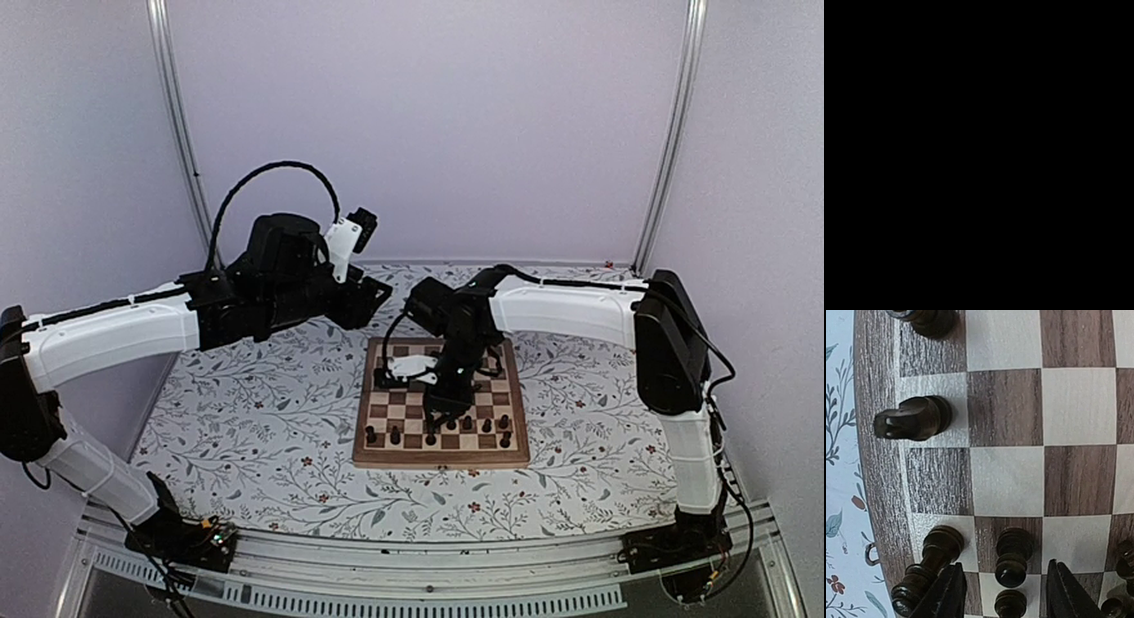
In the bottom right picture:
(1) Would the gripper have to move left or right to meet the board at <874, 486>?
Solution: left
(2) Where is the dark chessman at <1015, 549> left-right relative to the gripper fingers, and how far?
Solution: right by 0.2 inches
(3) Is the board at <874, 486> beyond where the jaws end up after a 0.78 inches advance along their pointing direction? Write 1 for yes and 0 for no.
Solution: 1
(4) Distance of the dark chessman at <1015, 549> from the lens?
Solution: 4.2 inches
